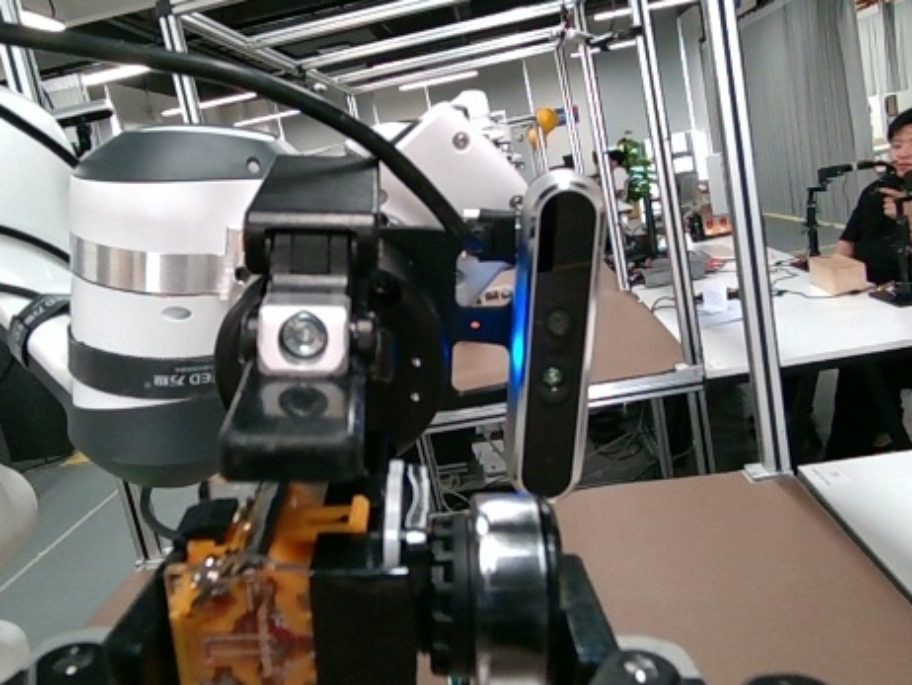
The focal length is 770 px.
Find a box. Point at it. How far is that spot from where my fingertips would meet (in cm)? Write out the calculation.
Where the fingertips would meet: at (382, 587), depth ≈ 16.4 cm
Box: at (837, 275), depth ≈ 254.3 cm
Forward = object depth − fingertip depth = 254.3 − 16.4 = 237.9 cm
Right of the fingertips ≈ 136.6 cm
Down from the fingertips ≈ -17.3 cm
Total distance = √(forward² + right² + down²) = √(237.9² + 136.6² + (-17.3)²) = 274.9 cm
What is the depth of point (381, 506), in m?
0.135
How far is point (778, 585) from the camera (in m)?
0.992
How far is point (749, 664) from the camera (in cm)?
85.8
